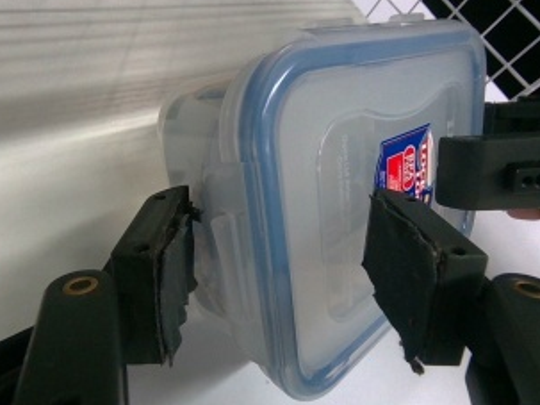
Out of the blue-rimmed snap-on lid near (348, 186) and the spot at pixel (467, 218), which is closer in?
The blue-rimmed snap-on lid near (348, 186)
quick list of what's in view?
gripper fingers, clear plastic container, white wire grid
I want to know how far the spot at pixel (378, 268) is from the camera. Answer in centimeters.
Approximately 9.9 cm
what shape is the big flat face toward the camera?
rounded rectangle
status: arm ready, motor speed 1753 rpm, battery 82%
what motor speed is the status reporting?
The motor speed is 1753 rpm.
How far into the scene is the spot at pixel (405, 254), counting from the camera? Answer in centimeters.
Approximately 8.5 cm
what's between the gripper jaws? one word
container
